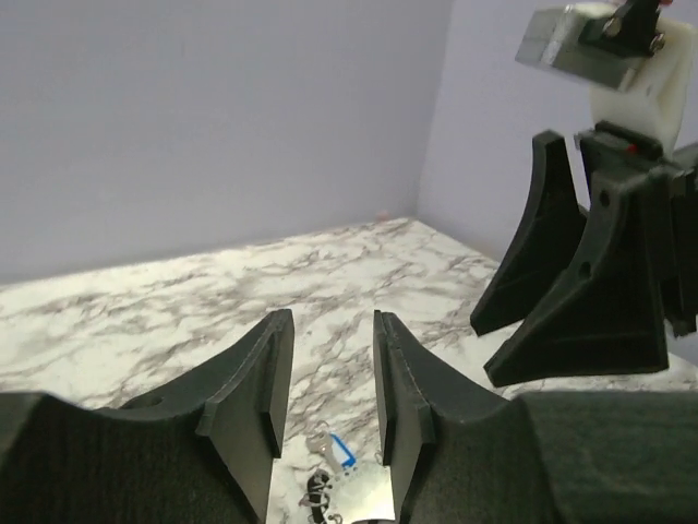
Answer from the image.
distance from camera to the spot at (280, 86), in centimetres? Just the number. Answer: 72.4
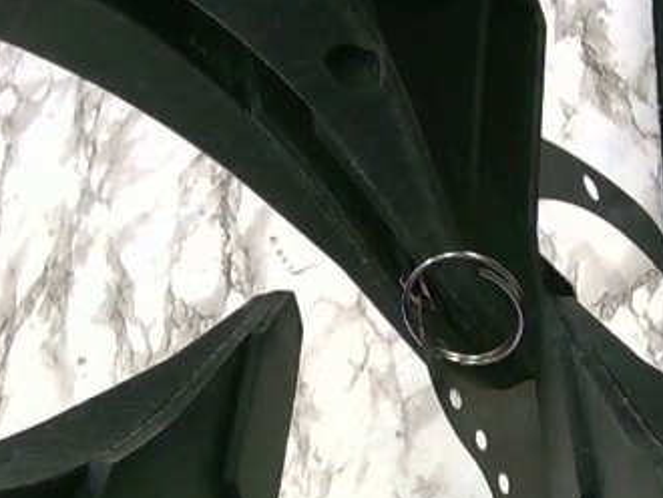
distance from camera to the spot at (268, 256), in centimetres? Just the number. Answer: 57.9
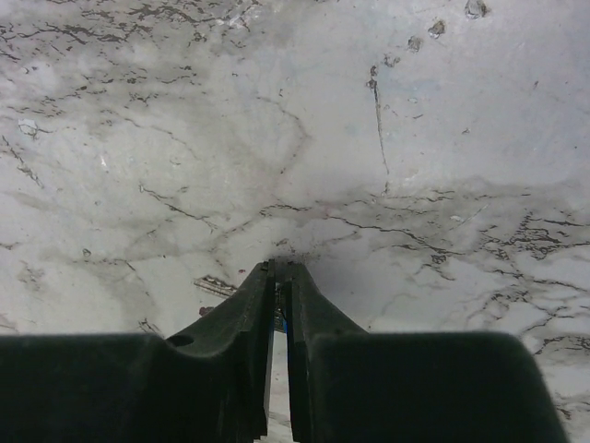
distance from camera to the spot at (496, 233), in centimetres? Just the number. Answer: 13.6
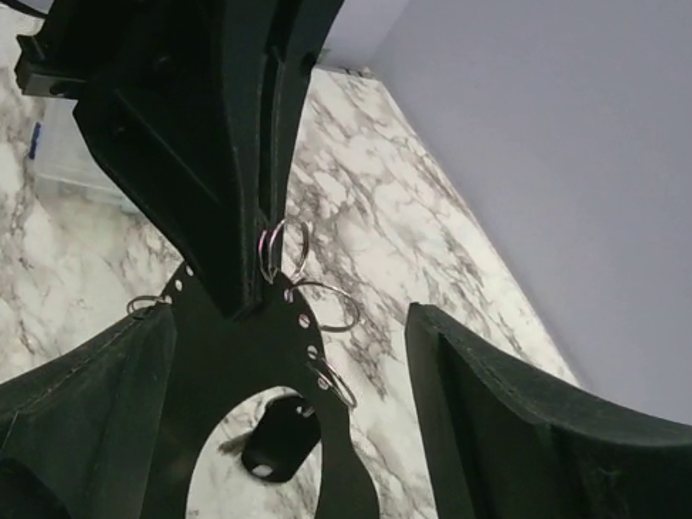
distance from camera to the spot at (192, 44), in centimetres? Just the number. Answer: 15.9
